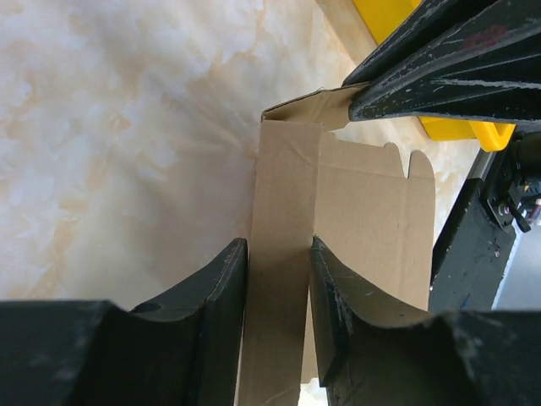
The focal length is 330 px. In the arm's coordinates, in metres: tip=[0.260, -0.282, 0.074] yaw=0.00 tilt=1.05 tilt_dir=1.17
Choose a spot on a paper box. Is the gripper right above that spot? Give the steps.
Paper box: pixel (342, 192)
Going straight down, the gripper lands at: (276, 246)
Error right in the picture ≈ 0.066 m
Error up in the picture ≈ 0.029 m
Picture right, in the arm's axes = (cos(yaw), sin(yaw)) = (cos(0.00), sin(0.00)) = (1.000, 0.000)
Picture up, in the arm's axes = (-sin(yaw), cos(yaw)) = (0.000, 1.000)
Move = error right * picture right + error up * picture up = 0.066 * (1.000, 0.000) + 0.029 * (0.000, 1.000) = (0.066, 0.029) m
New position = tip + move = (0.260, -0.282) + (0.066, 0.029) = (0.326, -0.253) m
Length of the move = sqrt(0.066^2 + 0.029^2) = 0.072 m
Lined up (within 0.02 m)? 0.072 >= 0.02, so no
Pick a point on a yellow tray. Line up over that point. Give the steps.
Yellow tray: pixel (382, 16)
Going straight down, the gripper lands at: (276, 246)
Error right in the picture ≈ 0.120 m
Error up in the picture ≈ 0.167 m
Picture right, in the arm's axes = (cos(yaw), sin(yaw)) = (cos(0.00), sin(0.00)) = (1.000, 0.000)
Picture up, in the arm's axes = (-sin(yaw), cos(yaw)) = (0.000, 1.000)
Move = error right * picture right + error up * picture up = 0.120 * (1.000, 0.000) + 0.167 * (0.000, 1.000) = (0.120, 0.167) m
New position = tip + move = (0.260, -0.282) + (0.120, 0.167) = (0.380, -0.115) m
Length of the move = sqrt(0.120^2 + 0.167^2) = 0.206 m
Lined up already (within 0.02 m)? 0.206 >= 0.02, so no
